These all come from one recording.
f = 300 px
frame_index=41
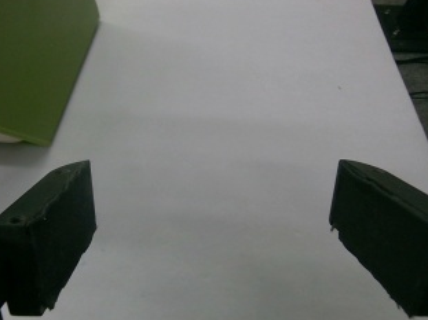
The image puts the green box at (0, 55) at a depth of 12 cm.
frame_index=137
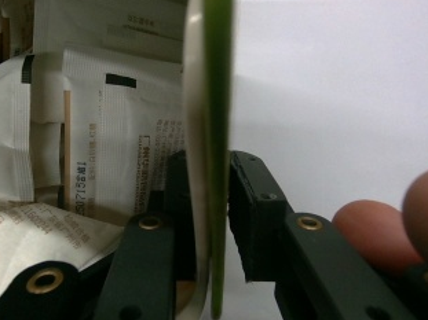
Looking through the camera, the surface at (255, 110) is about 18 cm away.
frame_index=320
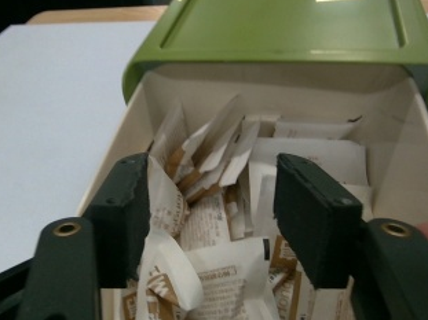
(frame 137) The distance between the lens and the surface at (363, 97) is 18 cm.
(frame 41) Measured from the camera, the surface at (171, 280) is 13 cm away.
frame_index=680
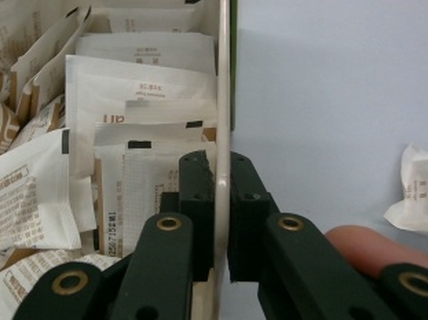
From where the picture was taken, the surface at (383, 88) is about 22 cm away.
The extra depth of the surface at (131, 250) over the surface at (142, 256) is 5 cm.
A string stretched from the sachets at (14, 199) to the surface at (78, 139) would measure 3 cm.
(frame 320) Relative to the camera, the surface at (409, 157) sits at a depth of 13 cm.
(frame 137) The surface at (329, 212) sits 14 cm from the camera.
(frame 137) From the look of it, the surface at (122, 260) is 6 cm from the camera.
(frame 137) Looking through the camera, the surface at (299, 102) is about 18 cm away.
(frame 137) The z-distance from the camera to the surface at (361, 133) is 17 cm.
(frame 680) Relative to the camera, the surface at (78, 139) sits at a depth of 11 cm.
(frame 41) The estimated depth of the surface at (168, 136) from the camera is 17 cm.
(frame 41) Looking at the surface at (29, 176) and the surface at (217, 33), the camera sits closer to the surface at (29, 176).
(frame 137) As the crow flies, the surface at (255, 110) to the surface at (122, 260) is 14 cm.
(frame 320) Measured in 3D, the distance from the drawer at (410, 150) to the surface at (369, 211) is 5 cm.
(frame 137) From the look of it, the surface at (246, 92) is 19 cm from the camera.
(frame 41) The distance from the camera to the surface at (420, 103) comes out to 110 cm.
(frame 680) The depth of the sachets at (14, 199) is 10 cm.
